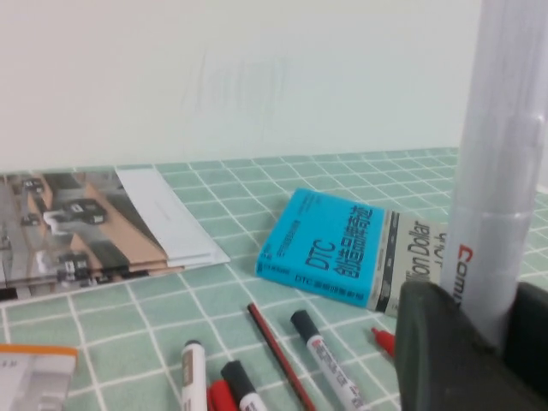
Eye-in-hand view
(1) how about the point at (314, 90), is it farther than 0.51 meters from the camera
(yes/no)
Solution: Yes
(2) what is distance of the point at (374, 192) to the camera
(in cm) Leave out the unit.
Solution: 64.4
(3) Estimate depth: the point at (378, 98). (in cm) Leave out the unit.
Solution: 71.8
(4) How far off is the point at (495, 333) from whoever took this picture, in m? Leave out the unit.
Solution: 0.103
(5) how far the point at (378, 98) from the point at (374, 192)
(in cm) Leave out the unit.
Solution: 15.3
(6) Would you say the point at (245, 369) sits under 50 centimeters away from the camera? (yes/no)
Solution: Yes
